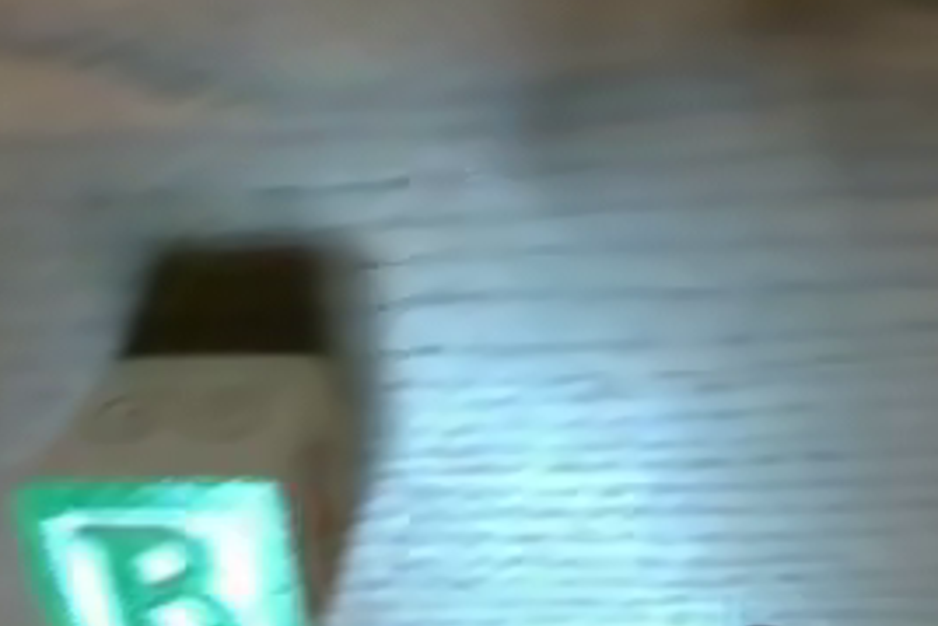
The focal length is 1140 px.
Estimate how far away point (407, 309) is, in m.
0.143
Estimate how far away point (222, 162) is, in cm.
13.7
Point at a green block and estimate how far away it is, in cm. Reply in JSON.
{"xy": [159, 557], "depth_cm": 12.5}
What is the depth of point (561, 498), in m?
0.153
